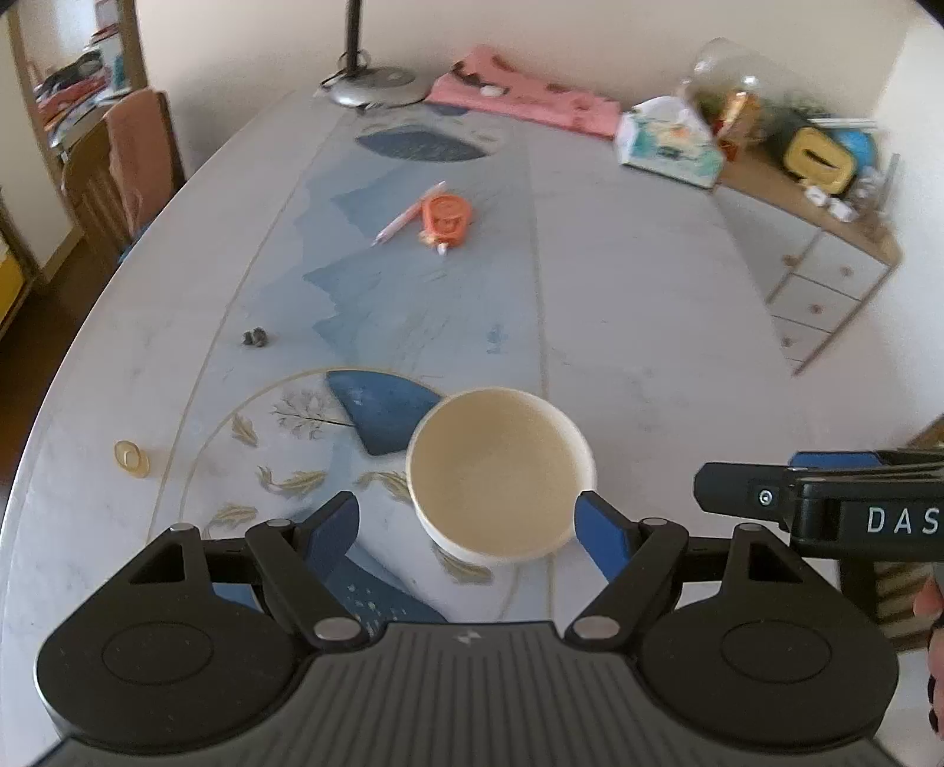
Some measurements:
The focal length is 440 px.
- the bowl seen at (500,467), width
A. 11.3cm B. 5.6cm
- A
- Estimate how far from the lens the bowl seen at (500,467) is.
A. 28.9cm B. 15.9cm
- A
